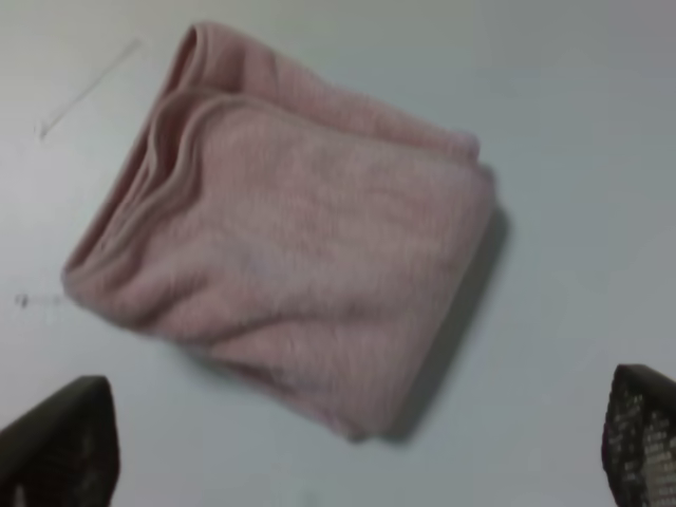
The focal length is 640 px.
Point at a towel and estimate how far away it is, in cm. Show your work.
Location: (285, 237)
Edges: (132, 151), (449, 306)
Apparent size = √((449 − 132)² + (306 − 151)²) = 353 px
Physical size ≈ 18.7 cm
Depth = focal length × physical size ÷ apparent size = 640 × 18.7 ÷ 353 = 33.9 cm
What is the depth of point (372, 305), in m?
0.318
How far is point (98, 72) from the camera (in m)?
0.411
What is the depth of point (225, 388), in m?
0.369
